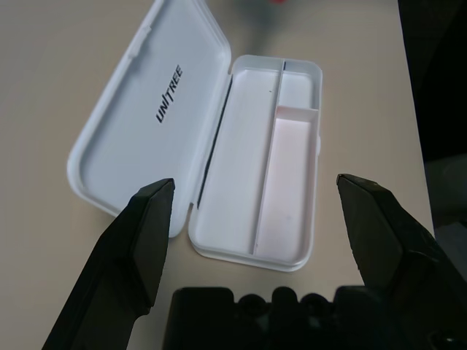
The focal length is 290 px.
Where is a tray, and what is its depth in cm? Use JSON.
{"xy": [263, 182], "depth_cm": 22.6}
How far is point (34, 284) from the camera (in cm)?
19.1
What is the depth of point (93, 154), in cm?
14.4
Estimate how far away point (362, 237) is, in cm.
10.0
